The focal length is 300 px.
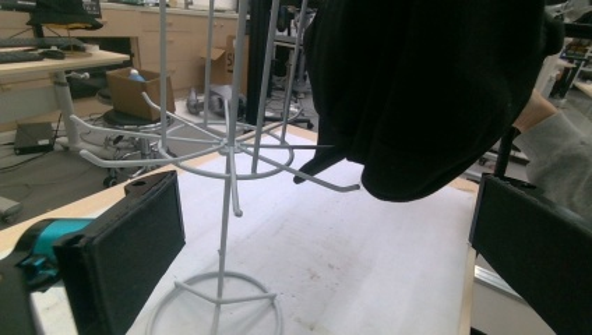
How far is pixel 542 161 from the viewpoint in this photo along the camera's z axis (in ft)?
1.515

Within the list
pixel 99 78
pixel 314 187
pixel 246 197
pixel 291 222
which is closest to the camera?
pixel 291 222

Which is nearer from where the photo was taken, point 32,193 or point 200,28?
point 32,193

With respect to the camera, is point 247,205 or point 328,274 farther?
point 247,205

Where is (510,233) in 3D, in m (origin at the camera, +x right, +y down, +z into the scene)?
(0.050, 0.015, 0.070)

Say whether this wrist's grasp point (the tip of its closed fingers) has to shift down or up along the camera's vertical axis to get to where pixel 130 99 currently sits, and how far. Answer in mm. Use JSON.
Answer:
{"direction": "up", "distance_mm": 320}

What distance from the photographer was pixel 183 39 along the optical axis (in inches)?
114.43

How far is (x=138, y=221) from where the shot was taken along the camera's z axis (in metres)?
0.067

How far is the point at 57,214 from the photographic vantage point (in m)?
0.453

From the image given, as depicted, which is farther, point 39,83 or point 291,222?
point 39,83

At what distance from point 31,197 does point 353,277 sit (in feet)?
5.672

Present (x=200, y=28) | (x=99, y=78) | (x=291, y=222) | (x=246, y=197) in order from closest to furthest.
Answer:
(x=291, y=222)
(x=246, y=197)
(x=99, y=78)
(x=200, y=28)

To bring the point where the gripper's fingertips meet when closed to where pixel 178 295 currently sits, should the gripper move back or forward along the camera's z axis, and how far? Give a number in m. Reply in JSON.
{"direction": "forward", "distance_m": 0.234}

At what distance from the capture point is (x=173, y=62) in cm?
287.9

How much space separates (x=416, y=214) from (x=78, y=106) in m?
2.489

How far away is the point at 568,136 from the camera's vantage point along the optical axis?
441 mm

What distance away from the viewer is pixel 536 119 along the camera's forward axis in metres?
0.458

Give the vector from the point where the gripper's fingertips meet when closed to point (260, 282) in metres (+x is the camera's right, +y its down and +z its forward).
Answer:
(-0.054, 0.135, 0.261)

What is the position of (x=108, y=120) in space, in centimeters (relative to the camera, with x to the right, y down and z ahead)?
(-86.0, -21.5, 137.8)

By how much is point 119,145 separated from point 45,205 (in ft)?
1.841

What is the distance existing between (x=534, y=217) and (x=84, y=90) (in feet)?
8.922

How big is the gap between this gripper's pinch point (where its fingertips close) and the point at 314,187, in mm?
493

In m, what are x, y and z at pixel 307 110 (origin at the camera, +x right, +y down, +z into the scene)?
(0.126, -0.618, 3.310)

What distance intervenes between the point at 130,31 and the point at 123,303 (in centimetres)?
291.1

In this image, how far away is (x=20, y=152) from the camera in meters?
1.801

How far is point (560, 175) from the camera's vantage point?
0.444 meters

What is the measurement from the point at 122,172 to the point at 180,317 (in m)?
1.665
